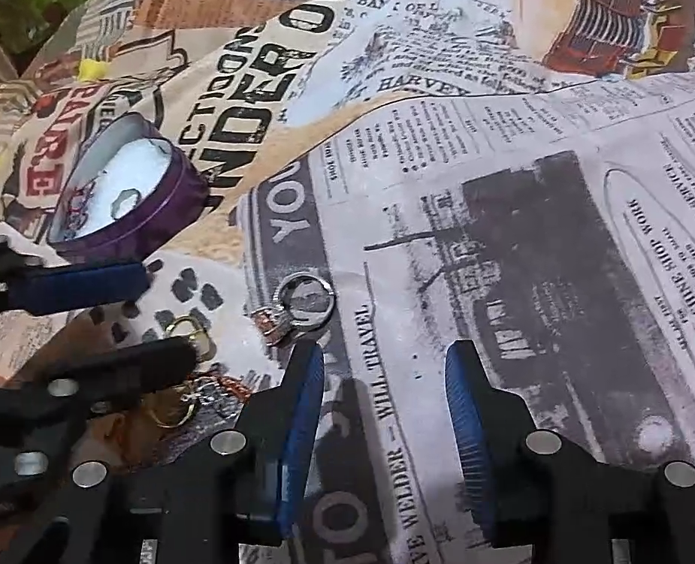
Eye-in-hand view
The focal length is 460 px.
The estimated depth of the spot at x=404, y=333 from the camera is 6.2 in.
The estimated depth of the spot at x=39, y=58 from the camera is 35.5 in.
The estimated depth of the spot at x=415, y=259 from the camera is 6.7 in.
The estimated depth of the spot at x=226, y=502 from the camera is 2.7 in.
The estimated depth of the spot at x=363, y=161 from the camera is 7.4 in.
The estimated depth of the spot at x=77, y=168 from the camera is 10.2 in.
